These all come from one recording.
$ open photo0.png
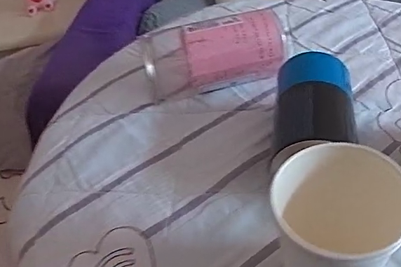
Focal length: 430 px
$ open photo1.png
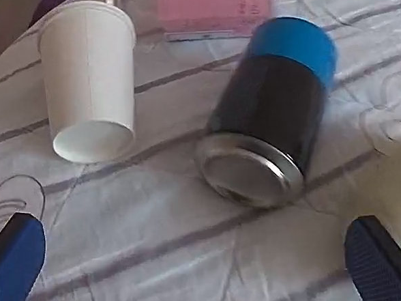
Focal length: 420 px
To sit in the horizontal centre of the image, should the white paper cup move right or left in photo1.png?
right

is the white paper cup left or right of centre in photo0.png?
right

